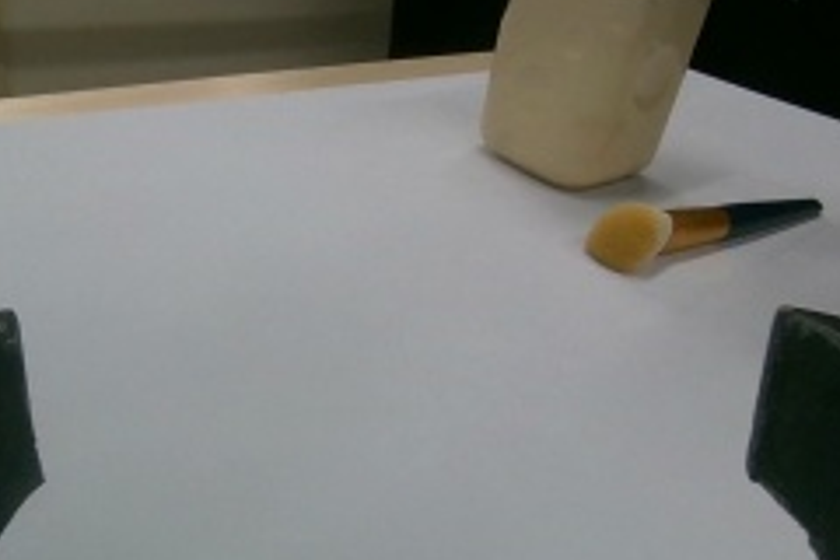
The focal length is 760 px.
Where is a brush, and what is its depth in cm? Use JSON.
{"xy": [638, 232], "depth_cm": 33.7}
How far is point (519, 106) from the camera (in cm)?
40.9
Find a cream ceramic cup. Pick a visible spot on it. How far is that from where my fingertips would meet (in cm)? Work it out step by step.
Where the fingertips would meet: pixel (380, 337), depth ≈ 11.4 cm
Cream ceramic cup: pixel (607, 12), depth ≈ 36.0 cm
Ahead = object depth − fingertip depth = 36.0 − 11.4 = 24.6 cm
Right of the fingertips ≈ 12.9 cm
Down from the fingertips ≈ -13.8 cm
Distance = √(ahead² + right² + down²) = √(24.6² + 12.9² + (-13.8)²) = 31.0 cm
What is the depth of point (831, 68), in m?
0.812
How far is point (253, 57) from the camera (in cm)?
173.9
